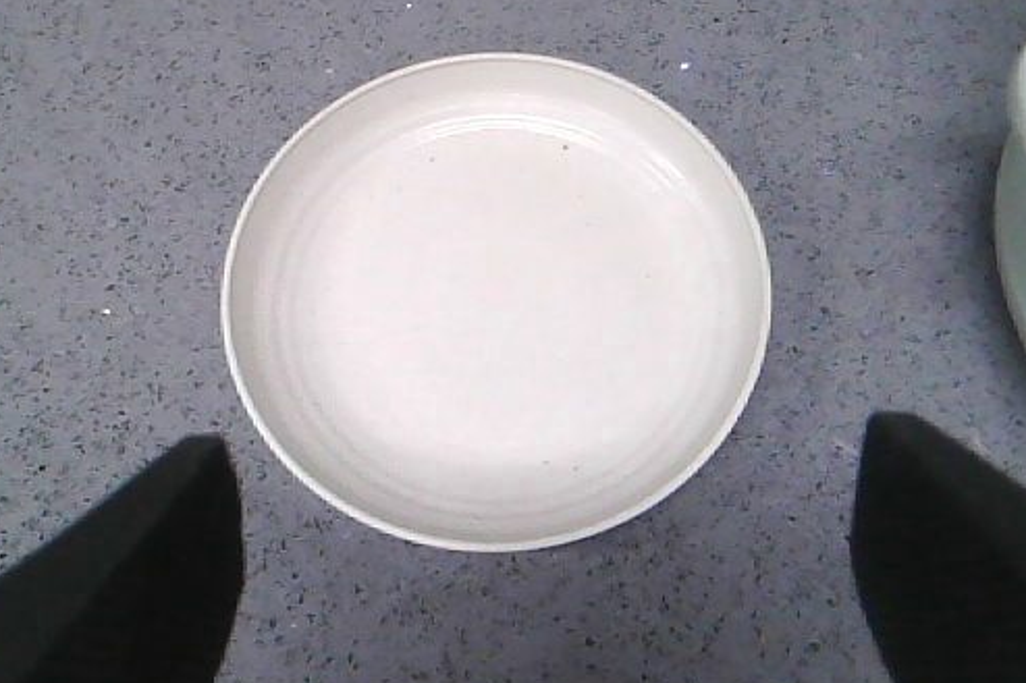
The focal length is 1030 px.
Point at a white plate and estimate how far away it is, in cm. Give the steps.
Pixel: (497, 302)
Edges: (221, 303), (769, 303)
Apparent size = 769 - 221 = 548 px
Actual size ≈ 19.0 cm
Distance = focal length × actual size / apparent size = 1030 × 19.0 / 548 = 35.7 cm
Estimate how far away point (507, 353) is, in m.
0.373
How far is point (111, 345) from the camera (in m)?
0.381
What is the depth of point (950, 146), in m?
0.431
